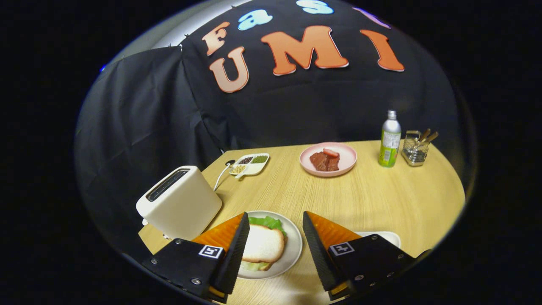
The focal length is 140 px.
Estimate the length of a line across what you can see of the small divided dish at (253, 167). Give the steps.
True size ≈ 17.2 cm
Opposite edges: (230, 169), (268, 160)
Size in pixels = √((268 - 230)² + (169 - 160)²) = 39 px
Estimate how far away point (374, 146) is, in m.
0.476
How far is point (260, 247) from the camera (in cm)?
21.2
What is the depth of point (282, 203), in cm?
36.1
